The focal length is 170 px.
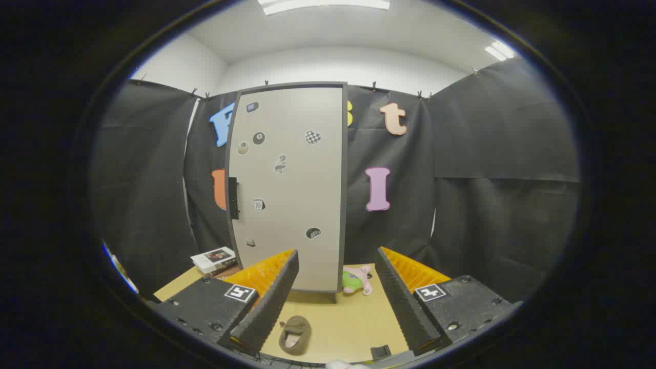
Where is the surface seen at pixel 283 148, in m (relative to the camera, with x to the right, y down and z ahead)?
(-0.148, -0.146, 0.469)

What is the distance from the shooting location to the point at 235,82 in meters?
1.102

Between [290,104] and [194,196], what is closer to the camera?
[290,104]

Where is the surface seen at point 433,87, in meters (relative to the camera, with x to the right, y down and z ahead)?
(0.992, -1.173, 1.120)

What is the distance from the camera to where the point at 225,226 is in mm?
1052

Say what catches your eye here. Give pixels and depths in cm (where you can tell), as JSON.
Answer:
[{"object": "dark rectangular handle", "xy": [233, 198], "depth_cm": 48.0}, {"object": "plush toy", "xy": [356, 280]}, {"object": "shoe cabinet", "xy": [287, 189], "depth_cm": 48.1}, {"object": "table", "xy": [338, 323]}]

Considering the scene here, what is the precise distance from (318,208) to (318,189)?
6.4cm

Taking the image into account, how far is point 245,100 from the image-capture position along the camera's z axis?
45.2 centimetres

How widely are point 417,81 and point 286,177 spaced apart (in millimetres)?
1642

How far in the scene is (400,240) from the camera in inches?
45.82

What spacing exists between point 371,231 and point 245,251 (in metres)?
0.899

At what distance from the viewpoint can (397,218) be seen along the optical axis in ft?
3.802

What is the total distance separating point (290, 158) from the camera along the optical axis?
47.2 cm

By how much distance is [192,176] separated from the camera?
39.55 inches

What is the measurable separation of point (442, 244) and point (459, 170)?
0.668 meters

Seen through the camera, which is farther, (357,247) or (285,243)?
(357,247)

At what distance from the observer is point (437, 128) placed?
1.076m
